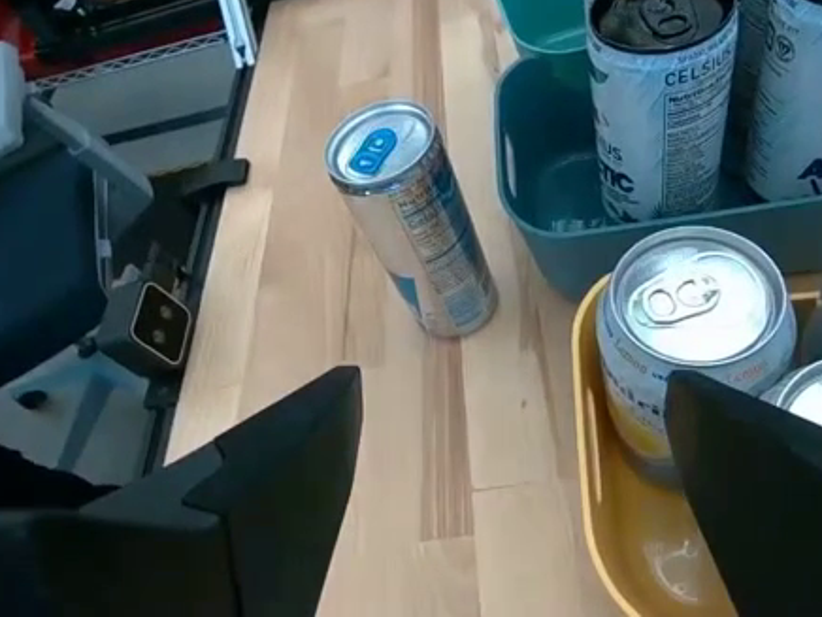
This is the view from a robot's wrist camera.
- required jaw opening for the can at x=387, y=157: 4.9 cm
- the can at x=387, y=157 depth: 26.4 cm
